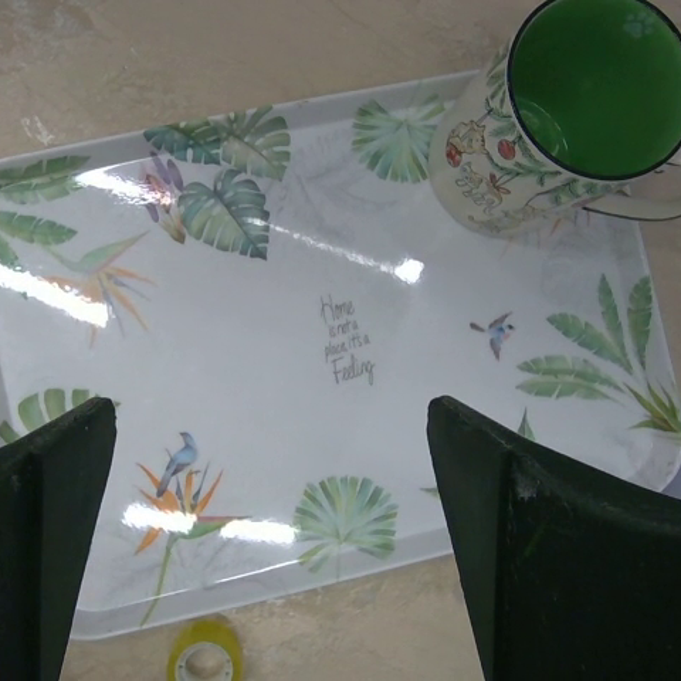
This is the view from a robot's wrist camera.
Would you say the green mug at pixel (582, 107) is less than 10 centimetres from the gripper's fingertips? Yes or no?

No

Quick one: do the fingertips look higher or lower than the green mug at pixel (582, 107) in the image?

Lower

